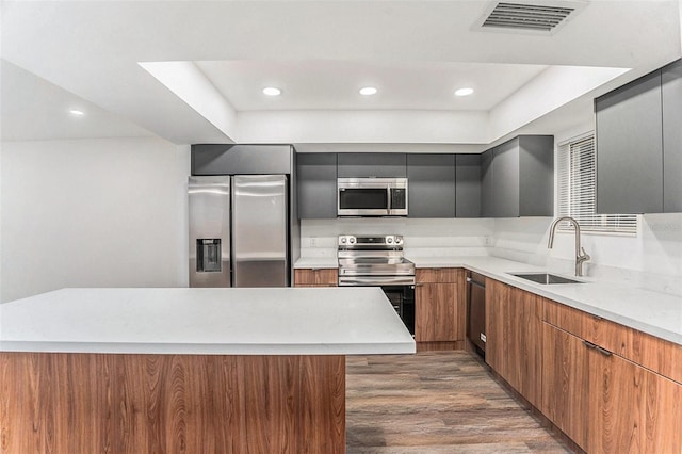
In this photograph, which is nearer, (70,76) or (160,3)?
(160,3)

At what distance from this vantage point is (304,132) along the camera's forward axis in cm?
326

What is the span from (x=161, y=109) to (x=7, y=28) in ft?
3.18

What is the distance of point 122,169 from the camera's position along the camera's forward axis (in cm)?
426

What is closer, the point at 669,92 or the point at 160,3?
the point at 160,3

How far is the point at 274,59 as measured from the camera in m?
1.62

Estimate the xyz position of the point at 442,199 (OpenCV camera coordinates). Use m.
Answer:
(1.13, -0.30, 3.70)

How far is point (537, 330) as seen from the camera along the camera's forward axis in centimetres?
214

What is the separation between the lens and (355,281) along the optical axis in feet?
10.9

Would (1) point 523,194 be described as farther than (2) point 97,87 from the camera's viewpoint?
Yes

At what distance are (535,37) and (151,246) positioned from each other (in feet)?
14.6

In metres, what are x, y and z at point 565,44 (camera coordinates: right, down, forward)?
(1.00, -0.81, 1.48)

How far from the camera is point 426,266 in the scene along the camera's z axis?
3.31 meters

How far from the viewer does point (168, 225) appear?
4262mm

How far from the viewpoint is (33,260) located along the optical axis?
4.36 m

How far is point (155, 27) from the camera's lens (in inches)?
52.7

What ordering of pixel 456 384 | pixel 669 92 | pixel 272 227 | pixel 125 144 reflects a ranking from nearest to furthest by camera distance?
pixel 669 92
pixel 456 384
pixel 272 227
pixel 125 144

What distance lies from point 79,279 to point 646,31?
18.8 feet

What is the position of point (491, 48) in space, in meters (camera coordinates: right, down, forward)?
(0.69, -0.82, 1.52)

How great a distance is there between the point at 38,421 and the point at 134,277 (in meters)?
3.19

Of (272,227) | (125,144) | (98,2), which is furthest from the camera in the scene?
(125,144)

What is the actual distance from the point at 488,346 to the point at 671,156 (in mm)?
1876

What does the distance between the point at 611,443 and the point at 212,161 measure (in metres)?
3.51
